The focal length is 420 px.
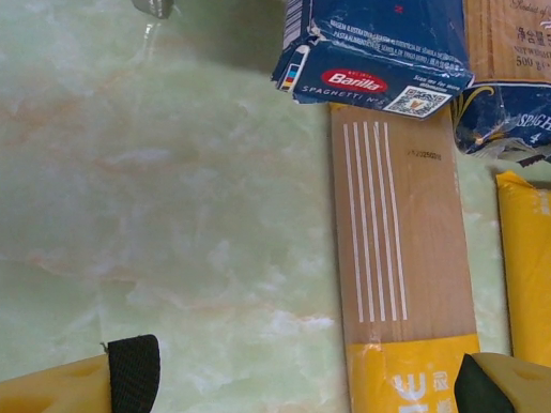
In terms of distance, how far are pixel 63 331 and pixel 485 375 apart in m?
0.17

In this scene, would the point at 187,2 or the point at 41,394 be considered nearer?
the point at 41,394

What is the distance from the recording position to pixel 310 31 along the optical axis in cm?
14.0

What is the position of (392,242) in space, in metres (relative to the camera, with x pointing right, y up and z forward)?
(0.061, -0.019, 0.216)

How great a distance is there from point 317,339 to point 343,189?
8.1 cm

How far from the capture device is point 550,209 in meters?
0.27

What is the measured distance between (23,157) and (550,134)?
0.796 ft

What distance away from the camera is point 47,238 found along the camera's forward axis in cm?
18.8

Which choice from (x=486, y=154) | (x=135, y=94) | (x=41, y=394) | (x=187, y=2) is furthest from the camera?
(x=187, y=2)

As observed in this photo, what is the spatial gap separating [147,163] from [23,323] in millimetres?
87

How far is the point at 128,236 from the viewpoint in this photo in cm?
19.9

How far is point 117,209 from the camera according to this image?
20.1 cm

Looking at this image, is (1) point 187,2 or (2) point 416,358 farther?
(1) point 187,2

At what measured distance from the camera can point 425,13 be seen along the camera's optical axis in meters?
0.15

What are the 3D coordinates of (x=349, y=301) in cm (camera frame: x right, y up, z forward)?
(3.8, -4.9, 21.5)

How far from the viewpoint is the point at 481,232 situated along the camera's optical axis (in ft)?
0.90

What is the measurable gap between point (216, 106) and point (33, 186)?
0.314ft

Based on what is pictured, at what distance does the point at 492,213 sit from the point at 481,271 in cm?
4.3

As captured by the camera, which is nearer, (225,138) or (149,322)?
(149,322)

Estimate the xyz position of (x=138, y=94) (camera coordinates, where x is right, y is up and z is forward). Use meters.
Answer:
(-0.069, 0.056, 0.217)

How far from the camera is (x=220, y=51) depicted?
0.784ft

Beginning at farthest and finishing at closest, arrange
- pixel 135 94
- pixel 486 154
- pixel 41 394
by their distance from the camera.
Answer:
pixel 135 94 > pixel 486 154 > pixel 41 394

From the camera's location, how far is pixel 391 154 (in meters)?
0.23
